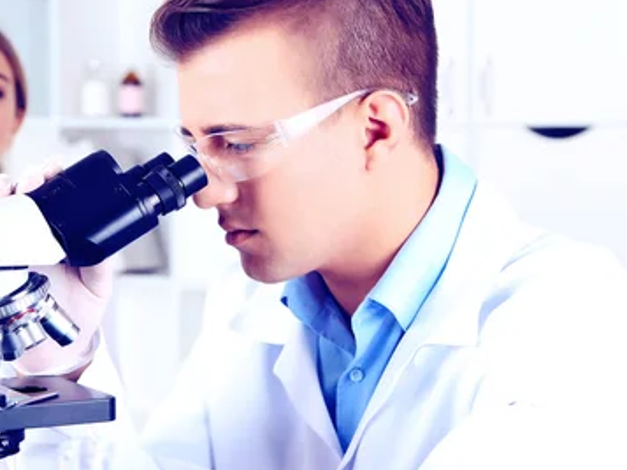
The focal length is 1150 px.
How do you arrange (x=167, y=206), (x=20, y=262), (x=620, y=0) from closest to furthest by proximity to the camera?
(x=20, y=262)
(x=167, y=206)
(x=620, y=0)

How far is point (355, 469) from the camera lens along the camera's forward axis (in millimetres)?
1459

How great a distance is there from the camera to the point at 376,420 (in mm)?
1453

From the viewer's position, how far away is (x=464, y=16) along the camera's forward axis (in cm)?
282

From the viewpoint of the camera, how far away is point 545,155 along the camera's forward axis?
279 cm

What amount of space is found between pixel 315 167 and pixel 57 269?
366 millimetres

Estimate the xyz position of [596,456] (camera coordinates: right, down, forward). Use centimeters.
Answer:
(29, 23, 122)

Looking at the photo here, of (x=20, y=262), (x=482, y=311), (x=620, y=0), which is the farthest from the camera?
(x=620, y=0)

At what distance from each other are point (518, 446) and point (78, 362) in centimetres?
55

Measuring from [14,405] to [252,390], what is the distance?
679 millimetres

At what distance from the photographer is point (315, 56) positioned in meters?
1.50

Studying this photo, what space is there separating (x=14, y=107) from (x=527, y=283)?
1.91 meters

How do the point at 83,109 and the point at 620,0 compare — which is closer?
the point at 620,0

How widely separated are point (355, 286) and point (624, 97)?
133 centimetres

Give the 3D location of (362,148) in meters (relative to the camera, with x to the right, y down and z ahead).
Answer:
(0.06, -0.12, 1.54)

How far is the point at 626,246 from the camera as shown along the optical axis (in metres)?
2.74

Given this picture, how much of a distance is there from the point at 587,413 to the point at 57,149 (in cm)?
264

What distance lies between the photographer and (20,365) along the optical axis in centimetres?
138

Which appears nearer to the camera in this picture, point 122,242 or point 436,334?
point 122,242

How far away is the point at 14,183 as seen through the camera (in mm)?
1339

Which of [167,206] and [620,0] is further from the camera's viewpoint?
[620,0]

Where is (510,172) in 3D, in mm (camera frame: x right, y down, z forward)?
(473, -150, 2817)

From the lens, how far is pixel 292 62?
148 centimetres
